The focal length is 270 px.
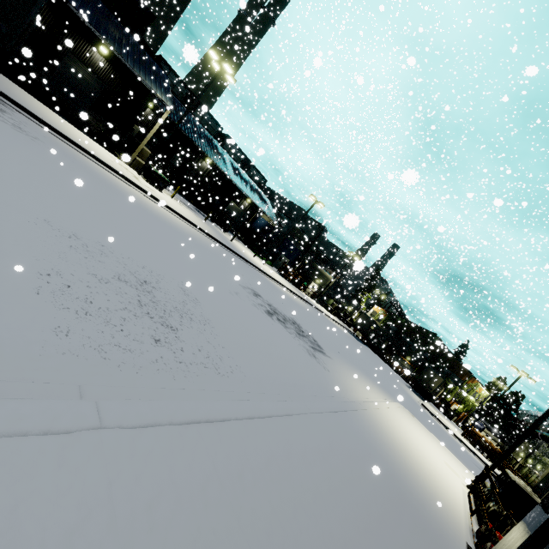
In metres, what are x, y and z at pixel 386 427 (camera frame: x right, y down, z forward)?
(4.32, 5.90, 10.59)

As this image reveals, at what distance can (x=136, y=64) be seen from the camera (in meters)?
20.1

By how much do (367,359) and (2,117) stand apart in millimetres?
32224

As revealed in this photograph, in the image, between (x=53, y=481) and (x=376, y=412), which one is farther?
(x=376, y=412)

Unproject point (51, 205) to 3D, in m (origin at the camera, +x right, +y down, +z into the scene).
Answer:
(-5.33, -1.65, 6.55)

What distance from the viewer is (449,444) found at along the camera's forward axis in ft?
68.2

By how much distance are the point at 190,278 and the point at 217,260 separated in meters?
6.41

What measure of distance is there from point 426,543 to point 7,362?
25.0 ft

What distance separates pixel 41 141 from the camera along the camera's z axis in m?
10.5

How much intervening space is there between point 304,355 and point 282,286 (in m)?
18.1

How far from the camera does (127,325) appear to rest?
15.7 feet

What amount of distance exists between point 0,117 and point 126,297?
366 inches

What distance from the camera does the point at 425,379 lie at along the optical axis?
38.2 metres

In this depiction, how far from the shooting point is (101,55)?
22203 millimetres

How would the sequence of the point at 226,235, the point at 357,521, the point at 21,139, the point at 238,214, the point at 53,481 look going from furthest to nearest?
the point at 238,214 → the point at 226,235 → the point at 21,139 → the point at 357,521 → the point at 53,481

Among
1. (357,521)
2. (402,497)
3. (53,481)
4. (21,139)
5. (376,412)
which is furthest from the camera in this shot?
(376,412)

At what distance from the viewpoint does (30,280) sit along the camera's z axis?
4.04 metres

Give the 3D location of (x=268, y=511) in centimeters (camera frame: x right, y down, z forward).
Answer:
(-8, 282, 327)

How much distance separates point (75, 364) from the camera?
11.1ft

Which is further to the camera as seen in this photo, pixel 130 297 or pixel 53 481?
pixel 130 297

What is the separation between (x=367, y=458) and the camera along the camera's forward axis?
6746 millimetres

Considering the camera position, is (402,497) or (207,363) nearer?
(207,363)

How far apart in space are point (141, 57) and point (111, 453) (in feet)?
94.1
